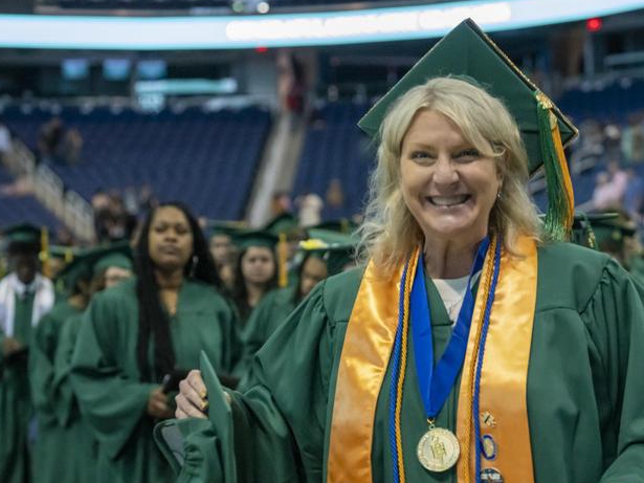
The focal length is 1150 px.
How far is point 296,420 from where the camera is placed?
235 centimetres

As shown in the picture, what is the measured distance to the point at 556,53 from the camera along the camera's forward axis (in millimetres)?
22711

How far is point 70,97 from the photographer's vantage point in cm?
2544

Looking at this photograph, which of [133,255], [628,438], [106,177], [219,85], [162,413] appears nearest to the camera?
[628,438]

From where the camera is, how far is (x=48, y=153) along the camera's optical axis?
21.4 m

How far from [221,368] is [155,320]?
15.1 inches

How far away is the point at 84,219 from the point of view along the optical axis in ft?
63.8

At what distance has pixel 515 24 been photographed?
831 inches

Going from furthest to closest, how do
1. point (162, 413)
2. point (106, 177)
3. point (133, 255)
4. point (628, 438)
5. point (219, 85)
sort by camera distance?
point (219, 85) > point (106, 177) > point (133, 255) > point (162, 413) > point (628, 438)

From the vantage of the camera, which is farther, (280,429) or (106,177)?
(106,177)

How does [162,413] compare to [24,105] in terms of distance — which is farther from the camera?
[24,105]

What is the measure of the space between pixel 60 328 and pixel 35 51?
740 inches

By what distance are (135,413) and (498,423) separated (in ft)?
8.62

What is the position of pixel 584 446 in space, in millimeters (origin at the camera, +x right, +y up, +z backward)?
(483, -377, -2093)

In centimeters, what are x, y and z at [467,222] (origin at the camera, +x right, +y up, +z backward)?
(28, 4, -220)

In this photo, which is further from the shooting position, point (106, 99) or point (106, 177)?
point (106, 99)

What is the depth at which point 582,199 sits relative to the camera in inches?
653

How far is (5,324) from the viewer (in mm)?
6993

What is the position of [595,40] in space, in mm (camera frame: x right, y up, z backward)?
(5306, 3904, -22201)

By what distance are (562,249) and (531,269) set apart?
0.28ft

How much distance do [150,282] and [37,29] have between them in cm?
1923

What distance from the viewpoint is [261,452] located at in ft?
7.52

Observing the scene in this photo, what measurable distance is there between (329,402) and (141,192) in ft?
55.6
